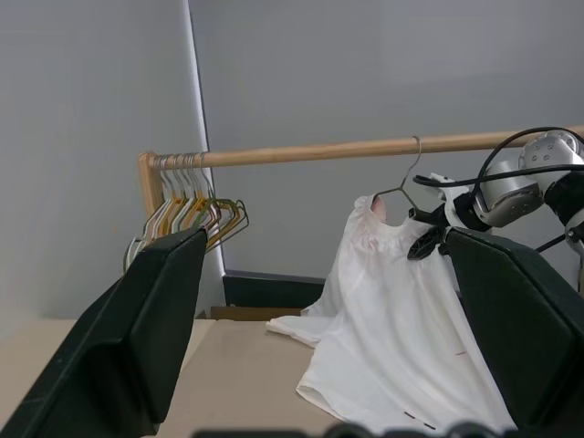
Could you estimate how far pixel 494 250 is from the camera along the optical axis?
0.08 metres

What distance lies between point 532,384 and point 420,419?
0.42 metres

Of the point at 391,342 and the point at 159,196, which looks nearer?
the point at 391,342

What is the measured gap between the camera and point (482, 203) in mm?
417

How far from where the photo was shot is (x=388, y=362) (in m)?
0.50

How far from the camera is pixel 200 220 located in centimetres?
69.9

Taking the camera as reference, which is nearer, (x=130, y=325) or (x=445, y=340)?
(x=130, y=325)

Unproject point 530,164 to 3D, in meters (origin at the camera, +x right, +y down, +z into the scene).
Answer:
(0.261, -0.061, 0.382)

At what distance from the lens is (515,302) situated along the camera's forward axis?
0.239ft

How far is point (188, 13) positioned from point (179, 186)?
96.1 centimetres

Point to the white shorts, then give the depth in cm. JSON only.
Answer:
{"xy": [391, 318], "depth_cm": 54.6}

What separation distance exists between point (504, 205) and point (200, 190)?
48.8 cm

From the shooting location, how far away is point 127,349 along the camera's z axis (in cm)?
6.1

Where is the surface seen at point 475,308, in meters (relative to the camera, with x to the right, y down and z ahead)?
(0.047, 0.022, 0.090)

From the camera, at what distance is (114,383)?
0.06 meters

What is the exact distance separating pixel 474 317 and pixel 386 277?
0.51 m

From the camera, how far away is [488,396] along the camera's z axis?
1.389 feet

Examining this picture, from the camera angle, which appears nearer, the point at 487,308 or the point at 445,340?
the point at 487,308

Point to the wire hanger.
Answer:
(401, 188)
